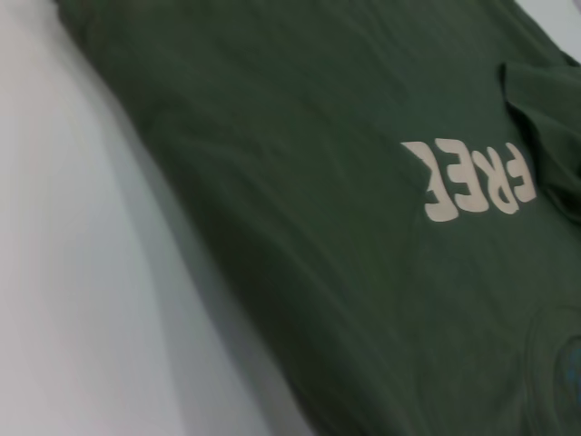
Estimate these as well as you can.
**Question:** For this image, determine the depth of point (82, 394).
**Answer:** 169 mm

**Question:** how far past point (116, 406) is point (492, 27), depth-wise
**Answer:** 368 mm

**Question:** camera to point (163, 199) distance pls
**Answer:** 223 mm

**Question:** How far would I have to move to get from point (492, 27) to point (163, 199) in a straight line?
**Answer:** 443 mm

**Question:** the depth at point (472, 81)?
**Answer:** 455 mm

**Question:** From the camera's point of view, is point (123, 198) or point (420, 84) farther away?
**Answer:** point (420, 84)

